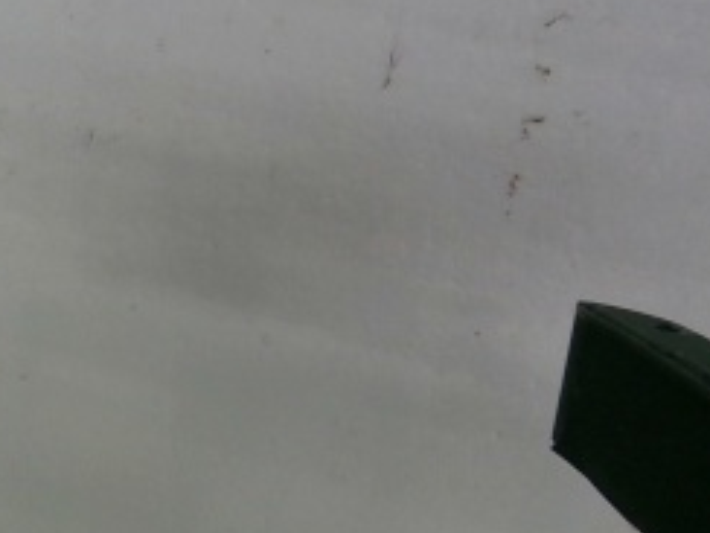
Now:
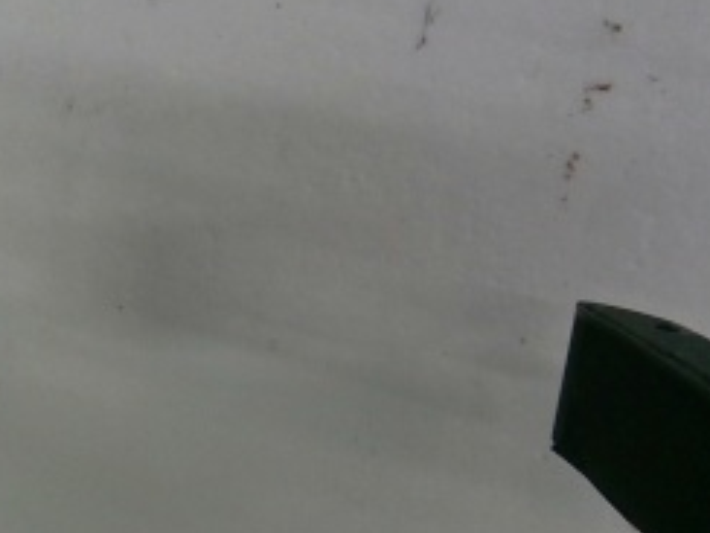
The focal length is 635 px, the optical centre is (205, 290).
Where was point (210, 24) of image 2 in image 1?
[210, 67]
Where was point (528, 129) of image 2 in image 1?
[476, 154]
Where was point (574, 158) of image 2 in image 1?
[516, 179]
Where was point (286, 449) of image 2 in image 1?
[277, 431]
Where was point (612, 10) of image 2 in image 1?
[542, 57]
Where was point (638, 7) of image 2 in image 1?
[563, 54]
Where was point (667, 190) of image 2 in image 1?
[593, 205]
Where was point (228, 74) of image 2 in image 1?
[225, 108]
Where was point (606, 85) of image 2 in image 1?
[540, 119]
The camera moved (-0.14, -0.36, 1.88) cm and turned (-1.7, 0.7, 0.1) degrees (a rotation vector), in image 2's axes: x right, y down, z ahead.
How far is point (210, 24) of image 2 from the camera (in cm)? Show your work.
Same point in image 1: (210, 67)
Lens distortion: small
Corrected for the turn = (210, 67) rotated by (1.7, -0.7, -0.1) degrees = (202, 46)
Shift in y = 46 - 24 = 22 px
Pixels from centre = 46 - 290 = -244 px
Depth = (focal length · move down - pixels from centre · move ahead) / shift = (635 · (-0.36) - (-244) · 1.88) / 22 = (-228.6 - (-458.72)) / 22 = 230.12 / 22 = 10.5 cm
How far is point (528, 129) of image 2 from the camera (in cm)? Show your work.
Same point in image 1: (476, 154)
Lens distortion: small
Corrected for the turn = (476, 154) rotated by (1.7, -0.7, -0.1) degrees = (468, 134)
Shift in x = 468 - 528 = -60 px
Pixels from centre = 468 - 205 = 263 px
Depth = (focal length · move right - pixels from centre · move ahead) / shift = (635 · (-0.14) - 263 · 1.88) / (-60) = (-88.9 - 494.44) / (-60) = -583.34 / (-60) = 9.7 cm
